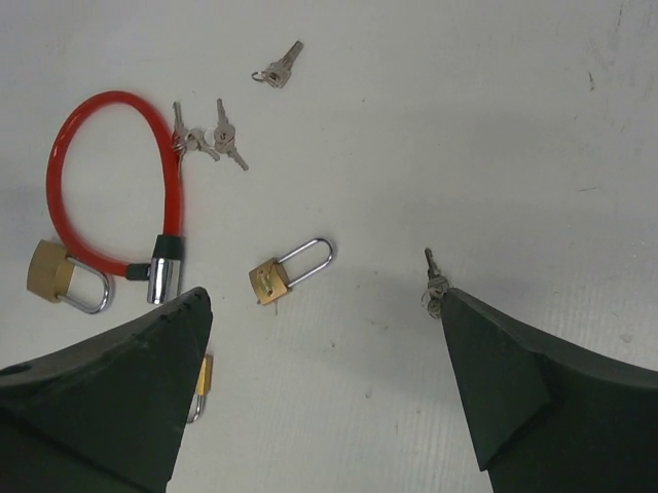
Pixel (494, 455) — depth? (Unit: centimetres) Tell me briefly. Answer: Roughly 10.2 cm.
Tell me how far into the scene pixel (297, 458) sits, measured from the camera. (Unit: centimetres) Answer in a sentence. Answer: It's roughly 30.0 cm from the lens.
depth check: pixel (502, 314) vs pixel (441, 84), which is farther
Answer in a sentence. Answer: The more distant is pixel (441, 84).
